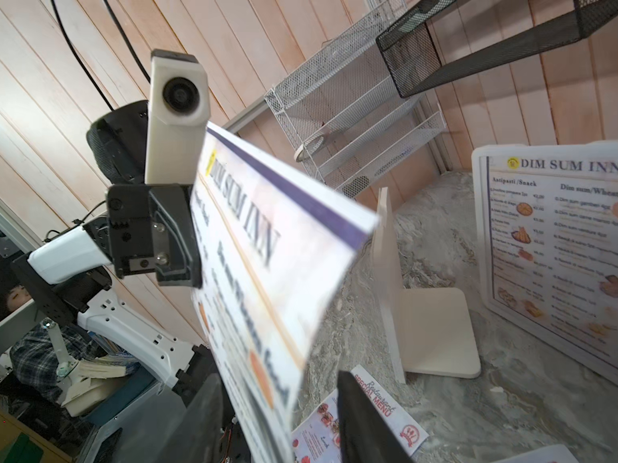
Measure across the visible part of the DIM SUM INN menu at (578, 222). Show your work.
Real size ≈ 21.6 cm
Opposite edges: (576, 146), (582, 362)
Size in the image = √((582 - 576)² + (362 - 146)²) = 216 px
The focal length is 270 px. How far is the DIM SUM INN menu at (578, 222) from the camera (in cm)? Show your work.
Distance from the camera = focal length · real size / size in the image = 270 · 21.6 / 216 = 27.0 cm
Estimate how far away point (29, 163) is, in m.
0.638
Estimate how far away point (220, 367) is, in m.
0.140
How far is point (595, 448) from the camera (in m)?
0.242
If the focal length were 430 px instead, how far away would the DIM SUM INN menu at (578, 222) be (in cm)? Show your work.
Distance from the camera = focal length · real size / size in the image = 430 · 21.6 / 216 = 43.0 cm
